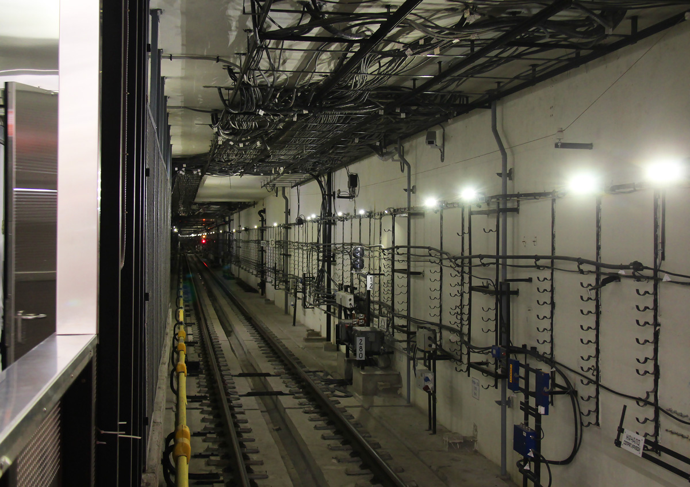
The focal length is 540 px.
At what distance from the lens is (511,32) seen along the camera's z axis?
4305 mm

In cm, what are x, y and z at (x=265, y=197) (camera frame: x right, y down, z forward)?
(-355, -205, 2403)

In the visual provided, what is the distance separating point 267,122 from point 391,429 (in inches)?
189

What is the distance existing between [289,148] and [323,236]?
4167 millimetres

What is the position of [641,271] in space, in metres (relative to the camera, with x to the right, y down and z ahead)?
(2.49, 0.23, 4.53)

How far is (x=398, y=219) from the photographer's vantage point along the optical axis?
9.76 metres

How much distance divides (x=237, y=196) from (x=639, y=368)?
21.3 meters

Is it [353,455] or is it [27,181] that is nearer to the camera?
[27,181]

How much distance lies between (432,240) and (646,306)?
162 inches

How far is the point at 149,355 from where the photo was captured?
14.0 ft

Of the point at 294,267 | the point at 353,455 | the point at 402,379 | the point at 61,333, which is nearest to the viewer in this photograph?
the point at 61,333

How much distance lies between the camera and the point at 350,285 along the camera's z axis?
11938mm

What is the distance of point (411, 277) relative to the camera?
9.32 meters

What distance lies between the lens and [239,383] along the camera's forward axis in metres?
10.5

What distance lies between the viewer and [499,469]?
6.55 meters

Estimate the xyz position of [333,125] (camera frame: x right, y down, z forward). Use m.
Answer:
(-0.17, -1.77, 8.06)

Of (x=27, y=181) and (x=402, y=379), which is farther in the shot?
(x=402, y=379)

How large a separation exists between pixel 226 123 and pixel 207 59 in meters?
1.60

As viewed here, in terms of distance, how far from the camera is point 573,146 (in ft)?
17.0

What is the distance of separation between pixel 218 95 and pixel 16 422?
7.84m

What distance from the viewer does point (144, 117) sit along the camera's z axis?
312 centimetres

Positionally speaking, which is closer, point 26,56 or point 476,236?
point 26,56

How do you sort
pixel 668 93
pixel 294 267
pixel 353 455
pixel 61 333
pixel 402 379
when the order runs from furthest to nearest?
pixel 294 267, pixel 402 379, pixel 353 455, pixel 668 93, pixel 61 333
